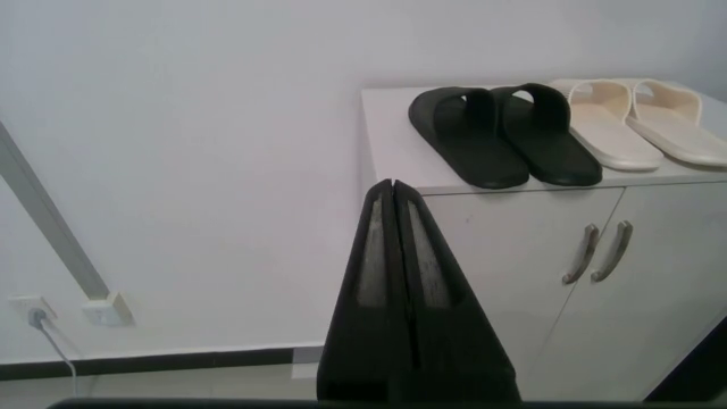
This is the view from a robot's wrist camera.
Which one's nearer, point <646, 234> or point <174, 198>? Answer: Point <646, 234>
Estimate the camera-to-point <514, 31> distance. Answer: About 0.405 metres
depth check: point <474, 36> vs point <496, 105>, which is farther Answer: Point <474, 36>
